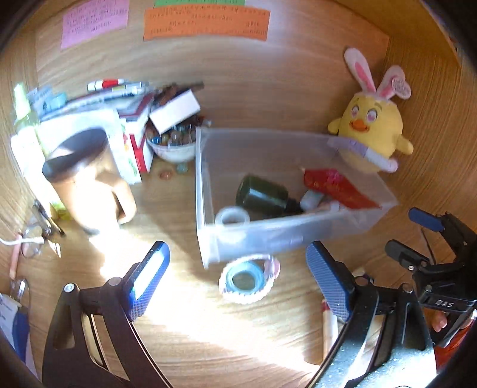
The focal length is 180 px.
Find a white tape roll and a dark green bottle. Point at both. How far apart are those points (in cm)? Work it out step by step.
White tape roll: pixel (232, 215), depth ≈ 20.3 cm
Dark green bottle: pixel (262, 195), depth ≈ 20.7 cm
Difference in the image plane ≈ 4.1 cm
Depth difference = 20.7 − 20.3 = 0.4 cm
Straight-line distance = √(difference in the image plane² + depth difference²) = √(4.1² + 0.4²) = 4.1 cm
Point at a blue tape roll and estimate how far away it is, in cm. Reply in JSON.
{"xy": [245, 279], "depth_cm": 18.1}
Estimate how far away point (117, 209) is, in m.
0.183
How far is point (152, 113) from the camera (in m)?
0.227
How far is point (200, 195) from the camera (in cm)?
15.3
